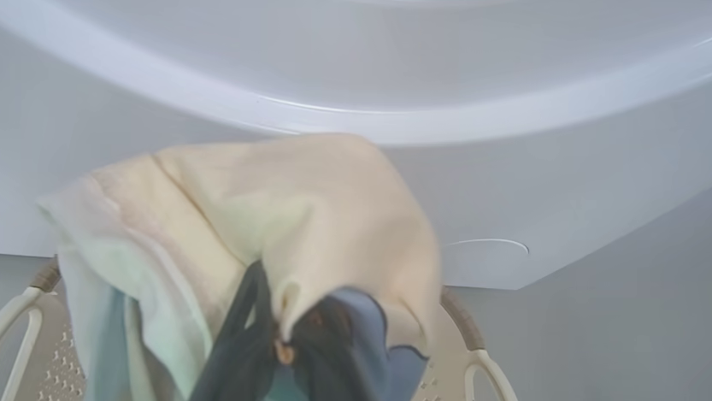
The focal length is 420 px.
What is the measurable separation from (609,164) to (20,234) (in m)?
0.371

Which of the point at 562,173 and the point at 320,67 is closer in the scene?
the point at 320,67

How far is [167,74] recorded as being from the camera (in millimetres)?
171

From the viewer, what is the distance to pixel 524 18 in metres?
0.186

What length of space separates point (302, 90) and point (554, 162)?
0.152m

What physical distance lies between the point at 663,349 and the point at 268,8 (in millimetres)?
584

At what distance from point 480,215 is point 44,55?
10.66 inches

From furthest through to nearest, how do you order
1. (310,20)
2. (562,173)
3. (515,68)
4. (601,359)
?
(601,359)
(562,173)
(515,68)
(310,20)

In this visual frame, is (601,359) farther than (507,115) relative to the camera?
Yes

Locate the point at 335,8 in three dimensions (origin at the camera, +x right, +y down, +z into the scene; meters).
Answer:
(-0.008, -0.076, 0.166)

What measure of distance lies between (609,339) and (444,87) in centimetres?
43.0

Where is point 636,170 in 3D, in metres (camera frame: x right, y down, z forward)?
(0.168, -0.018, 0.276)

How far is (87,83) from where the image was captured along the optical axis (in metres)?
0.158

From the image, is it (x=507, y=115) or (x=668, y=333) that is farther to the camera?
(x=668, y=333)

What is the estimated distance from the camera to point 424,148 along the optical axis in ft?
0.758

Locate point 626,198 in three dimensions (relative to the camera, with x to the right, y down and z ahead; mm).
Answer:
(182, -1, 310)

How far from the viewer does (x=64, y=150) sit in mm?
184

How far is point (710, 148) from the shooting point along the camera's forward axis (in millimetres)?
262

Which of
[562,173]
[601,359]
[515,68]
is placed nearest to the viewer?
[515,68]

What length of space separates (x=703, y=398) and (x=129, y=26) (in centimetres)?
66.0

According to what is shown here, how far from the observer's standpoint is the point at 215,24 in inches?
6.26

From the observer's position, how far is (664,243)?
62.1 centimetres

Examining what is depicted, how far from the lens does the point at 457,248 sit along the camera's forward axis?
1.170 ft
